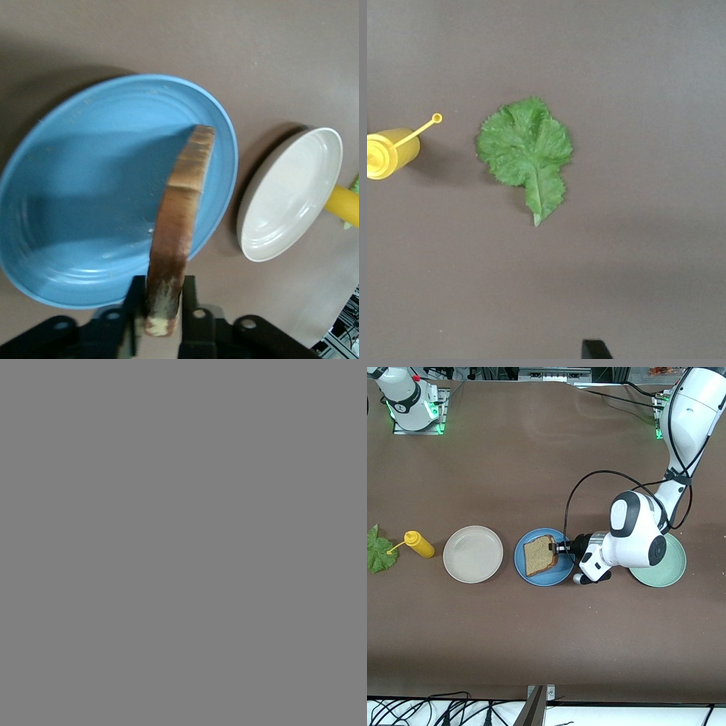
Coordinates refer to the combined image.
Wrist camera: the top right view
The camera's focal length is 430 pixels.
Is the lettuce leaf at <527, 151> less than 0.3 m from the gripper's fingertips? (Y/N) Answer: N.
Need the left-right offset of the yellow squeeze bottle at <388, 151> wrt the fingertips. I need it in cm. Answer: 8.8 cm left.
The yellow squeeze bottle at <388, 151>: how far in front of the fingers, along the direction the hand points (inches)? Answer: 11.0 in.
